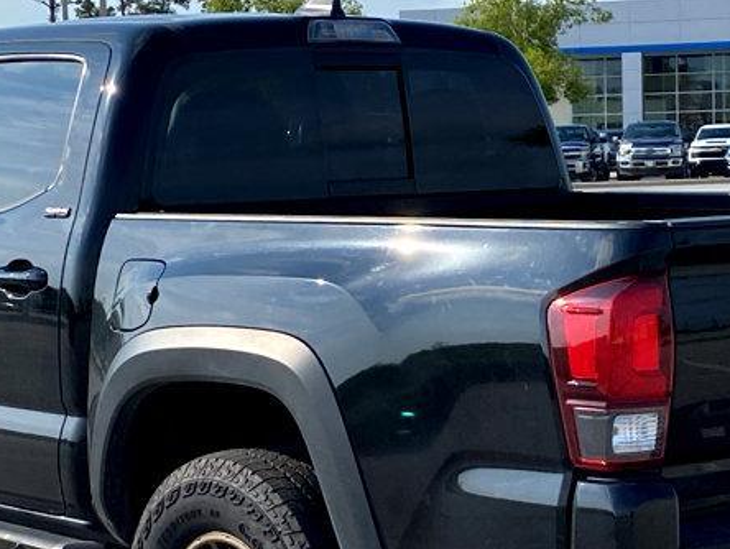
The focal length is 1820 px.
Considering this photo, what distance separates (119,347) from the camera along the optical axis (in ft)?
14.9

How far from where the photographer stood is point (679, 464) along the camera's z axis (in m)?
3.71

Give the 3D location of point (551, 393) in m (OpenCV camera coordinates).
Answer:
(0.38, 0.24, 3.68)

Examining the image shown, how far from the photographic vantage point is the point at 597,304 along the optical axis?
3.63 m

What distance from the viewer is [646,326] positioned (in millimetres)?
3626

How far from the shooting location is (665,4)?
79.5m

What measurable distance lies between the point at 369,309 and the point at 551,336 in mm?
493

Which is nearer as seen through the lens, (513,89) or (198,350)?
(198,350)

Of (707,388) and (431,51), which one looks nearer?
(707,388)

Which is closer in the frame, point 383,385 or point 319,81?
point 383,385

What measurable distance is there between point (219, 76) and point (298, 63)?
11.8 inches

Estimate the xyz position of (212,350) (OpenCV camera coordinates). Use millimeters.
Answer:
(-360, 181, 4292)

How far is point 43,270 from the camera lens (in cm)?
479

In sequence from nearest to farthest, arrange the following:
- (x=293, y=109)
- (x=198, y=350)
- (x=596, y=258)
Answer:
1. (x=596, y=258)
2. (x=198, y=350)
3. (x=293, y=109)

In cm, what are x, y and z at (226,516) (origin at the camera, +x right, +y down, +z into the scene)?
(-33, 57, 427)

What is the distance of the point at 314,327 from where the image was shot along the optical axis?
4101mm

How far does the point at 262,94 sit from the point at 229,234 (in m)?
0.85

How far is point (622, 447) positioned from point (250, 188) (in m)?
1.74

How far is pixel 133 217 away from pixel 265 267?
0.55m

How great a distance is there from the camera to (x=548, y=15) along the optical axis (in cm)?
6444

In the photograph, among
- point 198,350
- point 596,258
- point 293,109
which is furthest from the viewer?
point 293,109

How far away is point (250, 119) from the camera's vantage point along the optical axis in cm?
509

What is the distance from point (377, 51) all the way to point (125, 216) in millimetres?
1114
